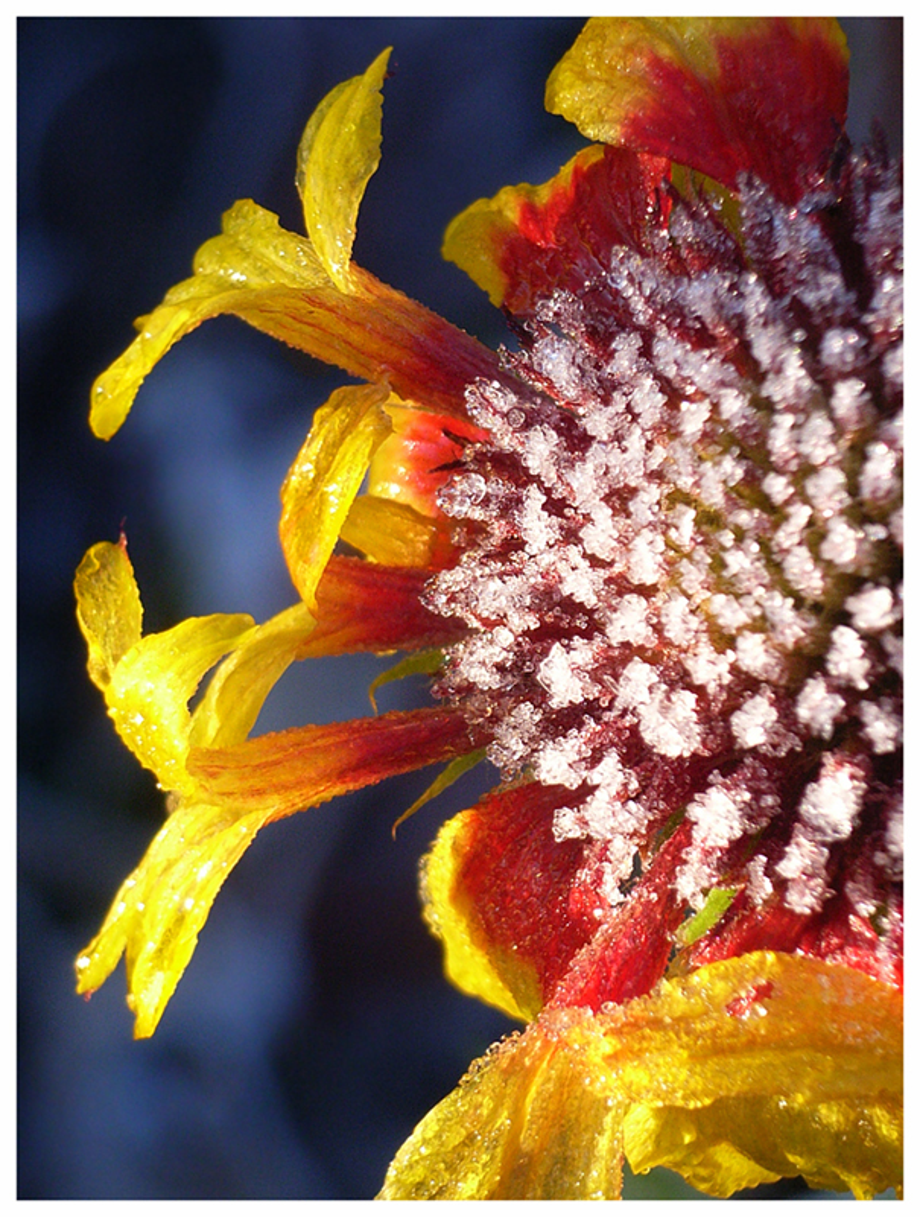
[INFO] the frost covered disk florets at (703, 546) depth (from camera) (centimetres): 4.5
